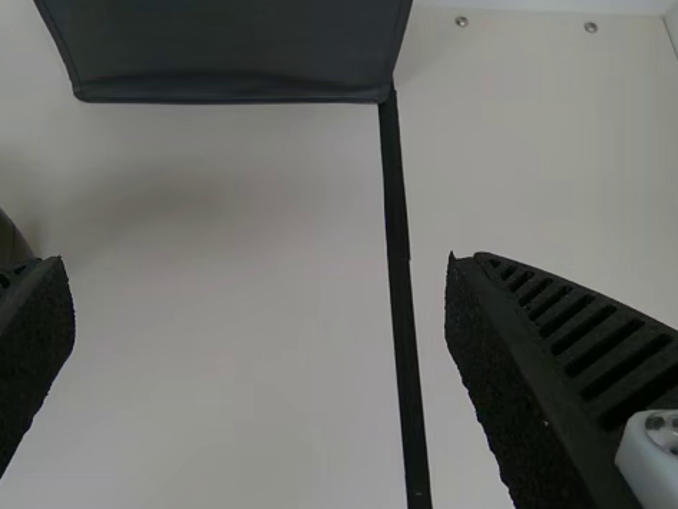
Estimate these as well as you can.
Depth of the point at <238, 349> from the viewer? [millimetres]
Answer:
430
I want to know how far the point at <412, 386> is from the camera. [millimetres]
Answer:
435
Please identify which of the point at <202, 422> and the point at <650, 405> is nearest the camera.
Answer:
point at <650, 405>
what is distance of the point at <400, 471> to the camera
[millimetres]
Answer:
410
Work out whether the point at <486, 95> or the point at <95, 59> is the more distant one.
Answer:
point at <486, 95>
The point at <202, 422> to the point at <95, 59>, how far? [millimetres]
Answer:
316
